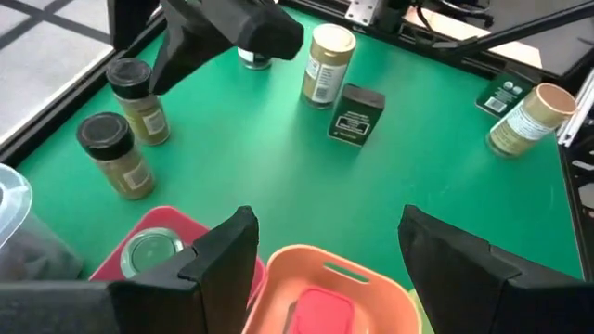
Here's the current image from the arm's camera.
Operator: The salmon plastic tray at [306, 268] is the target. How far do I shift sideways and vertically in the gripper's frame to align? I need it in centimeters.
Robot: left 0.4 centimetres and down 14.2 centimetres
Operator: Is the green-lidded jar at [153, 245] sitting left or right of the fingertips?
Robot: left
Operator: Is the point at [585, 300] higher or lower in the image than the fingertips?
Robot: lower
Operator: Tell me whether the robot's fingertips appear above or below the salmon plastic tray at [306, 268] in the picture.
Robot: above
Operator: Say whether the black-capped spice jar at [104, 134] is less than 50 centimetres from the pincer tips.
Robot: yes
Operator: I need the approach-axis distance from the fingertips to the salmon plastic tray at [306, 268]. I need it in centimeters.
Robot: 15.5 centimetres
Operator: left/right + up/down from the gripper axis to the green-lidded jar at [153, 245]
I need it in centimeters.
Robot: left 12.1 centimetres and down 7.6 centimetres
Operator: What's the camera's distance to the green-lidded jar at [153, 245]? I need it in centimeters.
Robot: 22.7 centimetres
